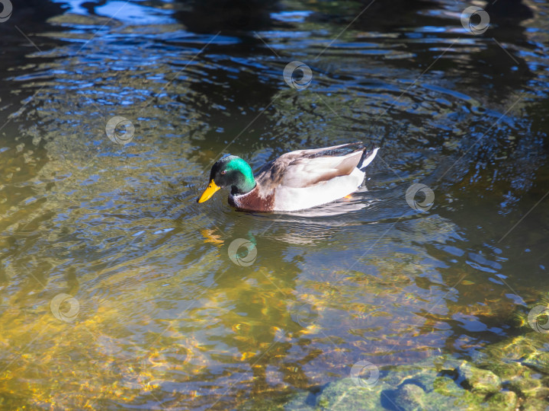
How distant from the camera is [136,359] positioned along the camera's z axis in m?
4.13

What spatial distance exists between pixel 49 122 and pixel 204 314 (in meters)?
4.44

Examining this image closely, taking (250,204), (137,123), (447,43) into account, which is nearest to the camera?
(250,204)

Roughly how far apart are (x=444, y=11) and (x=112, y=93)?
6.99 meters

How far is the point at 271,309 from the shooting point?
4.63 meters

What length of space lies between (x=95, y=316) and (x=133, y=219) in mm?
1421

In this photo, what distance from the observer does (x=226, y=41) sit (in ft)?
34.9

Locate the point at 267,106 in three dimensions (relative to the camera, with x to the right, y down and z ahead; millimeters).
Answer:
(-103, -1408, 8199)

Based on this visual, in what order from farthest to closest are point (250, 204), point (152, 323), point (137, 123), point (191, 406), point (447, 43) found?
1. point (447, 43)
2. point (137, 123)
3. point (250, 204)
4. point (152, 323)
5. point (191, 406)

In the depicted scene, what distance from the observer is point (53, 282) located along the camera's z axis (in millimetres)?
4886

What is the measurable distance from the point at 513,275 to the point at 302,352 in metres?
2.03

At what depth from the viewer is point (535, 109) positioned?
787cm

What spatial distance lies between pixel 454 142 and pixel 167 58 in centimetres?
521

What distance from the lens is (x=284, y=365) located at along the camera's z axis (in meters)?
4.06

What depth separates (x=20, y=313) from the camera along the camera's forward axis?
4.55 metres

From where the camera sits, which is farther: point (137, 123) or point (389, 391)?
point (137, 123)

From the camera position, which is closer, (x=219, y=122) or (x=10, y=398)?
(x=10, y=398)

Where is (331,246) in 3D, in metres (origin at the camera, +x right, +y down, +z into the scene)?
(0.54, 0.38, 5.41)

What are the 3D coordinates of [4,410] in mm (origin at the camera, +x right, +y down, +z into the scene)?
(-1735, 1323, 3737)

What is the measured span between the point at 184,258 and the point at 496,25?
863 centimetres

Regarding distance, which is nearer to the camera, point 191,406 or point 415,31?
point 191,406

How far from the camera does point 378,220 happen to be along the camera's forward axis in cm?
580

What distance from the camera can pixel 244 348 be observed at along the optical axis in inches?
167
